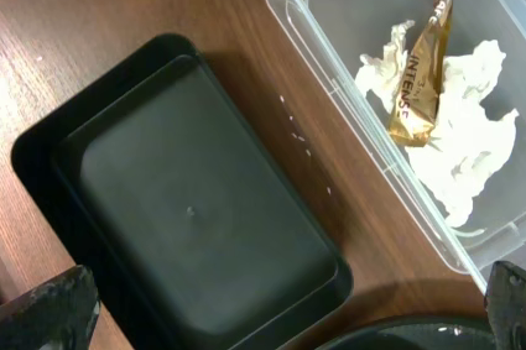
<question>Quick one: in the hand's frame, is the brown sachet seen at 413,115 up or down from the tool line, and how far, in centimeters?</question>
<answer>down 5.3 centimeters</answer>
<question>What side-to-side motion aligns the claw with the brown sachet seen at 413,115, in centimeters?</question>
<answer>right 9.8 centimeters</answer>
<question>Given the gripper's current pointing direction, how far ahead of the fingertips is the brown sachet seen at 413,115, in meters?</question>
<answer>roughly 0.238 meters</answer>
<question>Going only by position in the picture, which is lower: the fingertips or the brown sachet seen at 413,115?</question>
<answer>the fingertips</answer>
